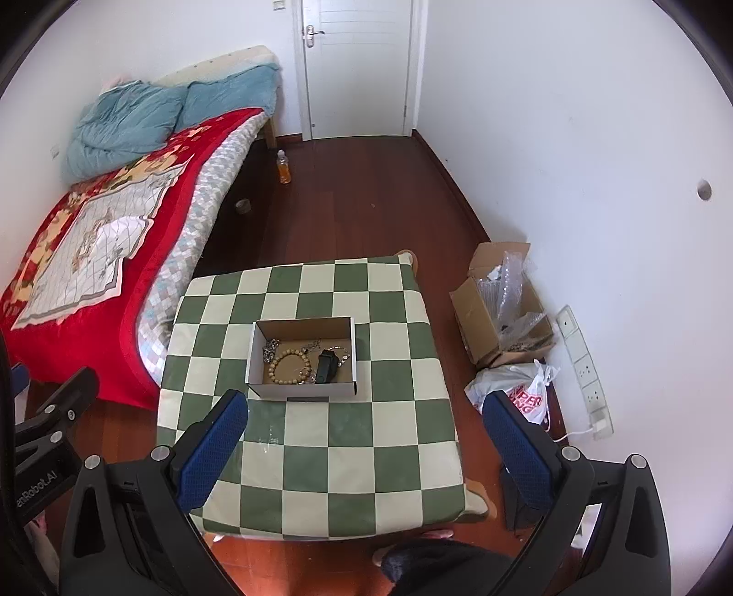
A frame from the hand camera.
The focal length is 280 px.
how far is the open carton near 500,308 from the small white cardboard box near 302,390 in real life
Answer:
79.7 centimetres
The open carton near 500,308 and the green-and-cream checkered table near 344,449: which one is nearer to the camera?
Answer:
It's the green-and-cream checkered table.
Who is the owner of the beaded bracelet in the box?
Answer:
The owner of the beaded bracelet cannot be determined from the photo.
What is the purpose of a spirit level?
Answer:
A spirit level is used to check whether a surface is perfectly horizontal or vertical.
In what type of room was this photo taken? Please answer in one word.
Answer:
Bedroom
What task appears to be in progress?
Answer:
The gripper appears to be positioned to handle the accessories in the small open box.
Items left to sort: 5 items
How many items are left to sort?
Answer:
There are 5 items left to sort.
